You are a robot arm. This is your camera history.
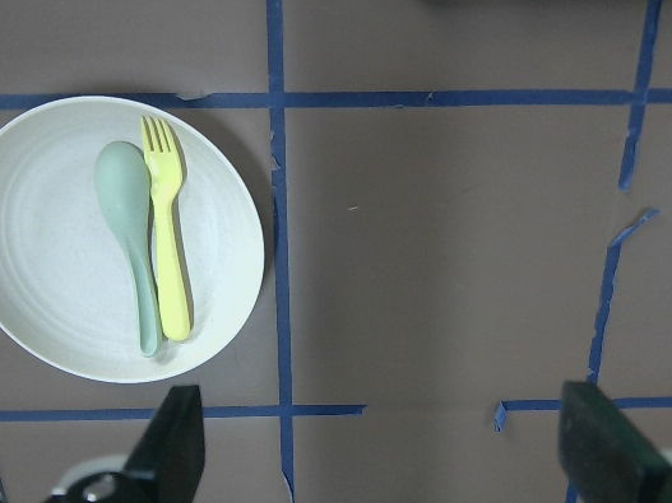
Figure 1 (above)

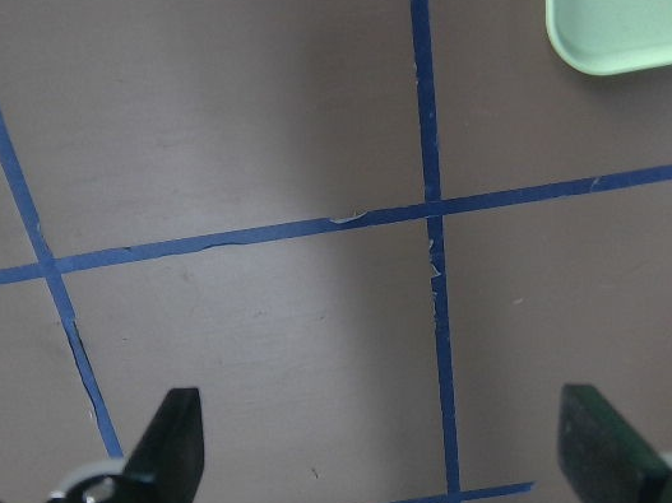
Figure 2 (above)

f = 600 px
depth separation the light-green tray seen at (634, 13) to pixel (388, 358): 79 millimeters
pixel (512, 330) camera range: 404 millimeters
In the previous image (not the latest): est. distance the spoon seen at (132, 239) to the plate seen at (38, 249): 71 millimeters
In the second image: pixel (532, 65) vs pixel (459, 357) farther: pixel (459, 357)
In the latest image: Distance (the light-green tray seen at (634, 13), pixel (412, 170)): 147 millimeters
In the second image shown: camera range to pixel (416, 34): 327 millimeters
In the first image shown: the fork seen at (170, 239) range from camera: 409 millimeters
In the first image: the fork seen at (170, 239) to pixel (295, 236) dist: 86 millimeters
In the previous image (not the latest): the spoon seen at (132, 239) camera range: 409 millimeters
